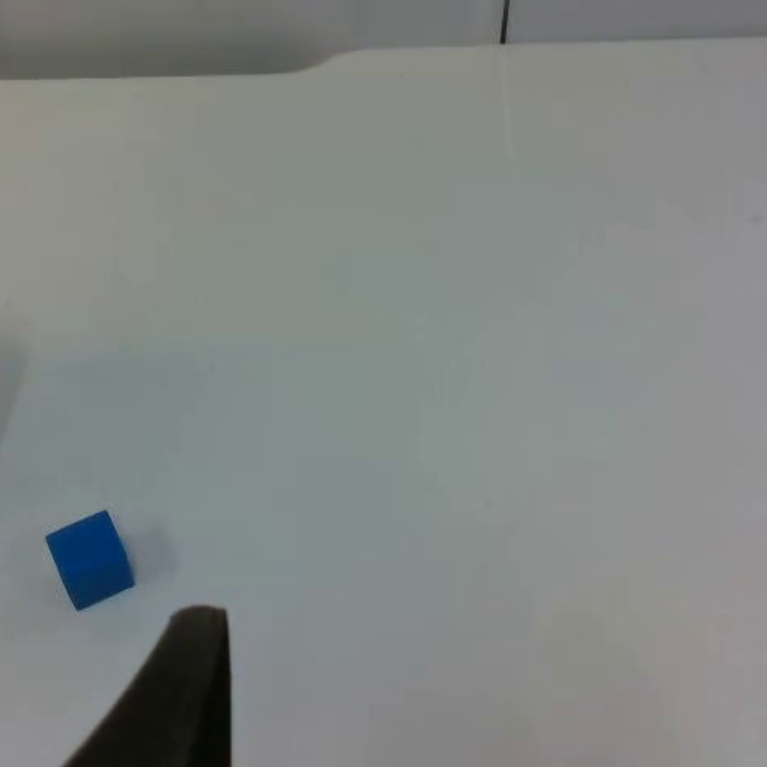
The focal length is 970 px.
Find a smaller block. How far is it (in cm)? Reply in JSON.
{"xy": [91, 560], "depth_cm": 42.5}
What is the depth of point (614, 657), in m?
0.406
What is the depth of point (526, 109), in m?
0.666
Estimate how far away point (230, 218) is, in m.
0.615
